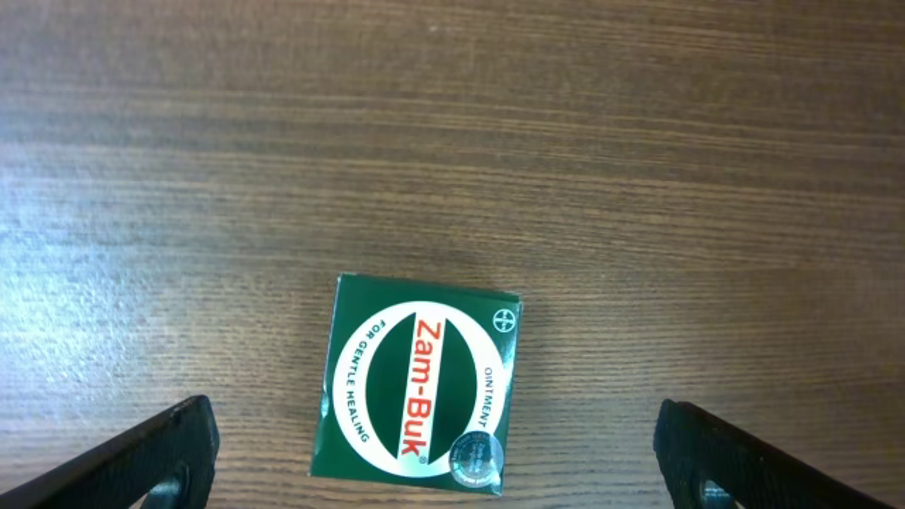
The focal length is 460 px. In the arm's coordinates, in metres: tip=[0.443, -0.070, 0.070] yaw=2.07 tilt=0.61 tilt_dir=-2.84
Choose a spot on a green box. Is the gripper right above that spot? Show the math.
Green box: at (413, 424)
Going straight down, the gripper lands at: (426, 390)
Offset right in the picture ≈ -0.004 m
Offset up in the picture ≈ -0.010 m
Picture right, in the arm's axes = (cos(yaw), sin(yaw)) = (cos(2.07), sin(2.07)) = (-0.479, 0.878)
Picture up, in the arm's axes = (-sin(yaw), cos(yaw)) = (-0.878, -0.479)
Move = offset right × picture right + offset up × picture up = -0.004 × (-0.479, 0.878) + (-0.010) × (-0.878, -0.479) = (0.011, 0.001) m
New position = tip + move = (0.443, -0.070) + (0.011, 0.001) = (0.454, -0.069) m
Length of the move = √(0.011² + 0.001²) = 0.011 m
Lined up (within 0.02 m)? 0.011 < 0.02, so yes
